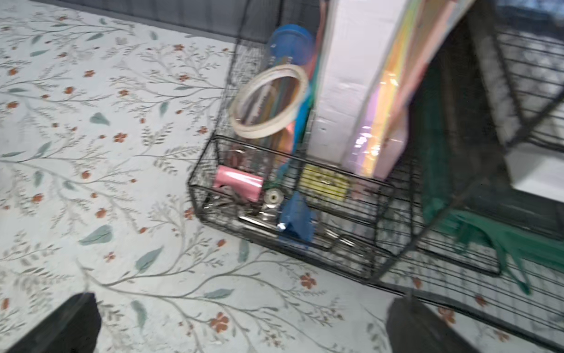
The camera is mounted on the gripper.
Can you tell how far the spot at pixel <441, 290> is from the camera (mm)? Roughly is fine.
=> 333 mm
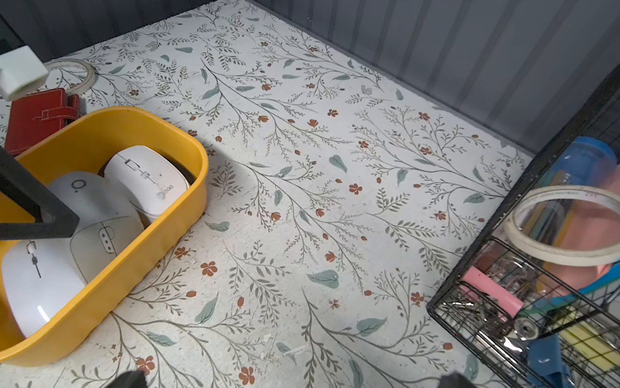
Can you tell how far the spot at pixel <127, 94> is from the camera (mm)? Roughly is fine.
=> 461 mm
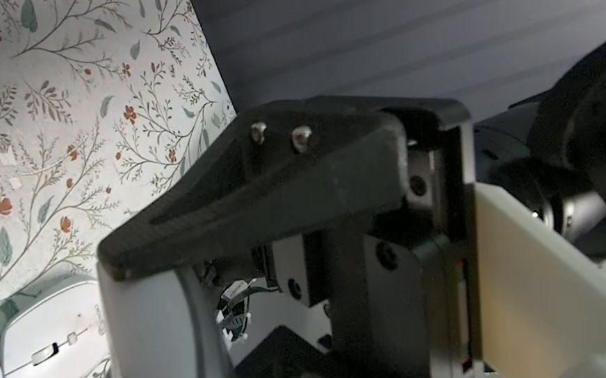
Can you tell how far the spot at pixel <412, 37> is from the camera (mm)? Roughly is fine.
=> 700 mm
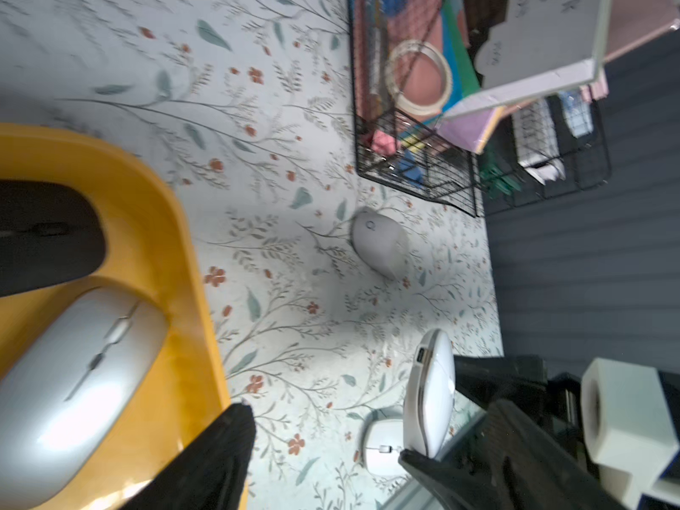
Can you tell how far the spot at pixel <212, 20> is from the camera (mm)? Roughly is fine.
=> 282 mm
